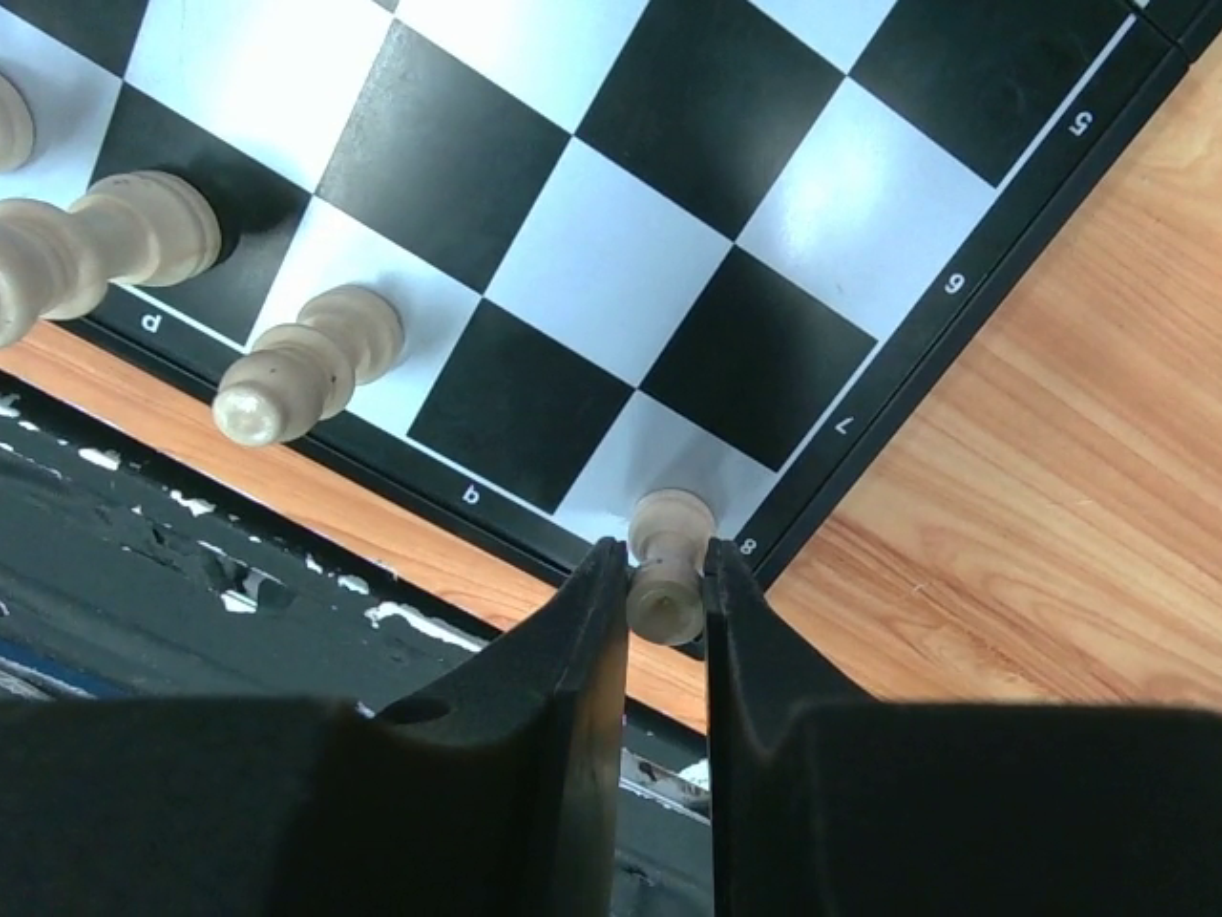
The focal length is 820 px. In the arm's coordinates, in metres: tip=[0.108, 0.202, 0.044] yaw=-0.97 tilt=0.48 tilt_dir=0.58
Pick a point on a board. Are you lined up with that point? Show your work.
Board: pixel (610, 258)
Spot straight below the gripper: (670, 561)
Offset right in the image ≈ -0.010 m
Offset up in the image ≈ 0.051 m
Image right, in the arm's axes = (cos(yaw), sin(yaw)) = (cos(-0.97), sin(-0.97)) = (0.565, -0.825)
Image up, in the arm's axes = (-sin(yaw), cos(yaw)) = (0.825, 0.565)
Move = offset right · image right + offset up · image up = -0.010 · (0.565, -0.825) + 0.051 · (0.825, 0.565) = (0.036, 0.037) m
New position = tip + move = (0.108, 0.202) + (0.036, 0.037) = (0.144, 0.239) m
Length of the move = √(0.036² + 0.037²) = 0.052 m
Lined up (within 0.02 m)? 0.052 ≥ 0.02, so no
